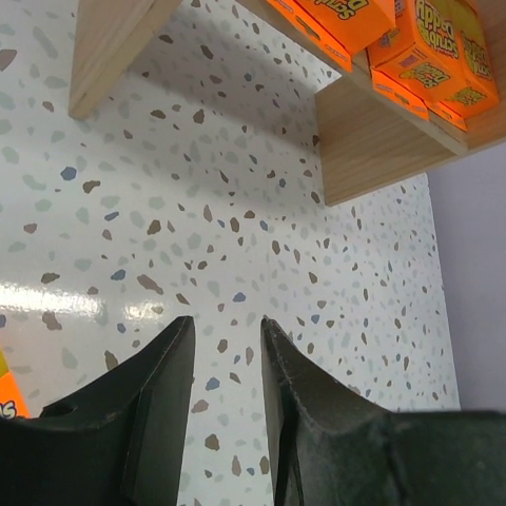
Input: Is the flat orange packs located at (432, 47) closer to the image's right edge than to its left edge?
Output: yes
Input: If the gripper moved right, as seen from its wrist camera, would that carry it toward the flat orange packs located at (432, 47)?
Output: yes
